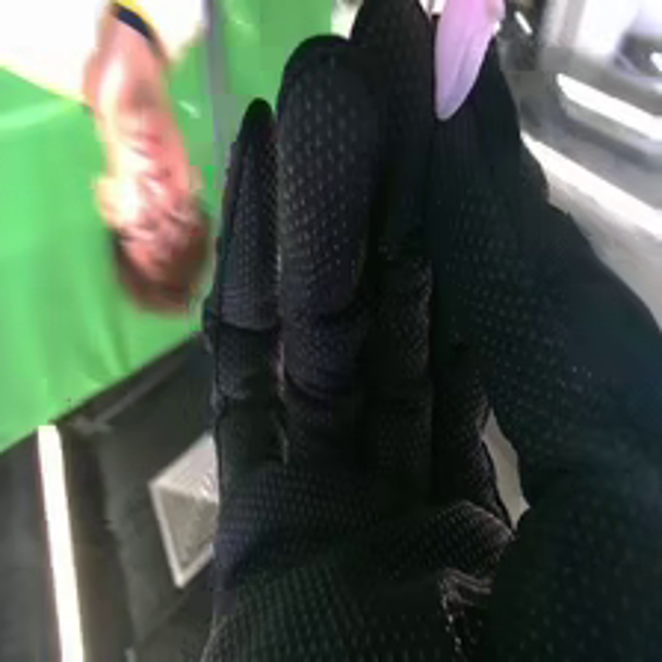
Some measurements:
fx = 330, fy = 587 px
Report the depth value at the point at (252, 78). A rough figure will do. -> The camera is 130cm from the point at (252, 78).
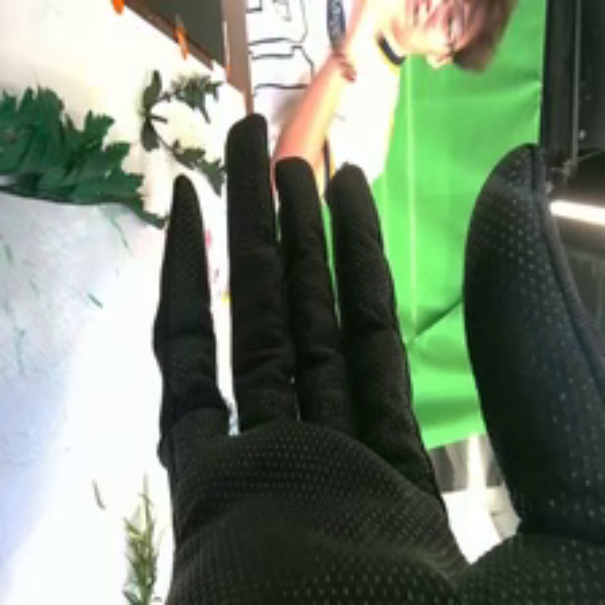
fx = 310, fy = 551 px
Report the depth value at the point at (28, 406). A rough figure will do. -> The camera is 12cm from the point at (28, 406).
